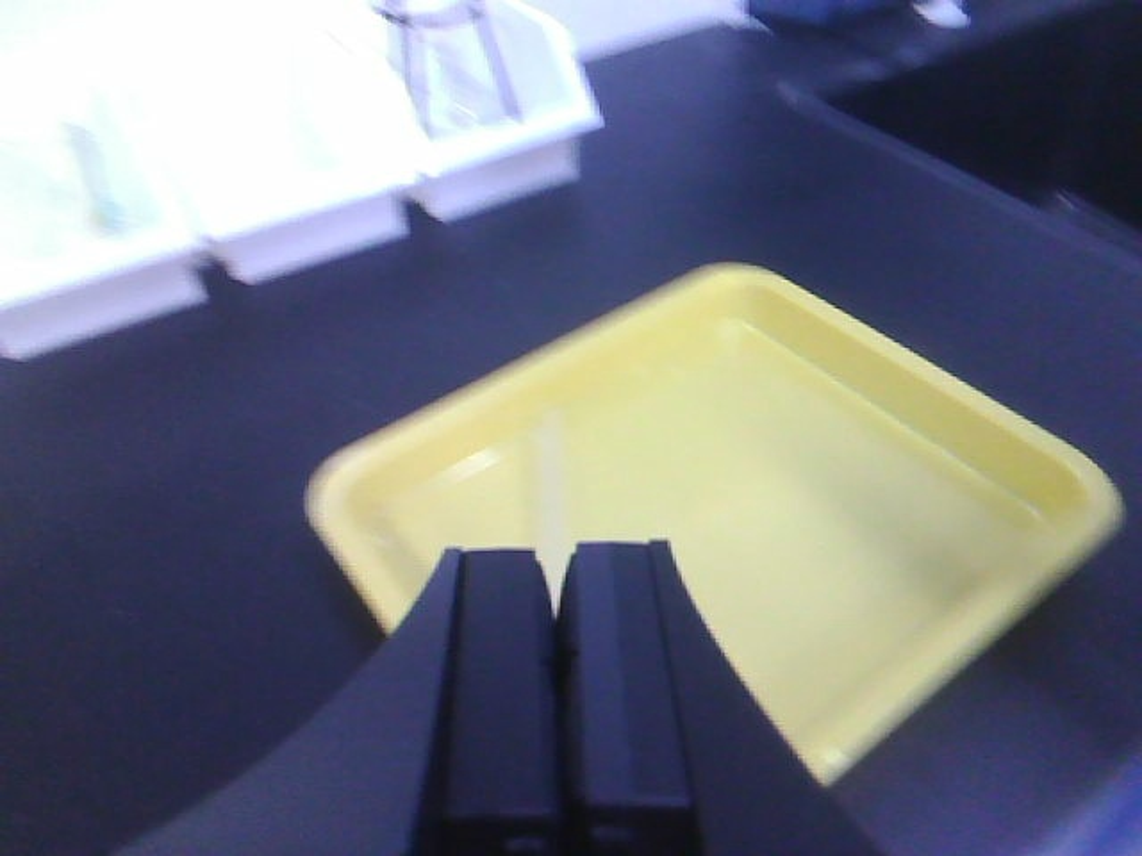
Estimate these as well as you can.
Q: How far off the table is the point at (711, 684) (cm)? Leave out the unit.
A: 27.4
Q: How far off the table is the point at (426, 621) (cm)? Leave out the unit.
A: 27.2
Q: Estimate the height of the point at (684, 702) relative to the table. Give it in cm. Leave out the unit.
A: 27.6
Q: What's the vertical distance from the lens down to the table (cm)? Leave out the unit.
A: 35.5
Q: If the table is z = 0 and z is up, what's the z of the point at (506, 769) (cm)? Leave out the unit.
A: 27.7
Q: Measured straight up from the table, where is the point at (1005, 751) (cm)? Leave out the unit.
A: 0.0
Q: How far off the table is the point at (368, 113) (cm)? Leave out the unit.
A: 8.2
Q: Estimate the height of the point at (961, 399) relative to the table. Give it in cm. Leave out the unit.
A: 2.7
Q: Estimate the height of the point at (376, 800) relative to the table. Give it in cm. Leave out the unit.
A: 28.7
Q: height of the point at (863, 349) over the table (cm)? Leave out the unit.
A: 2.2
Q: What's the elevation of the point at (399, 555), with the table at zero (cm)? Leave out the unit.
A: 0.0
